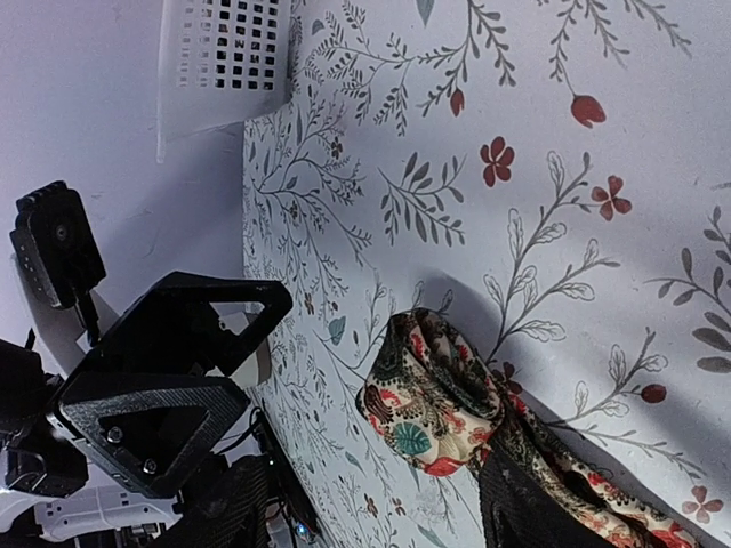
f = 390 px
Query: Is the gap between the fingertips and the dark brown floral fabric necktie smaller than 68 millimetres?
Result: Yes.
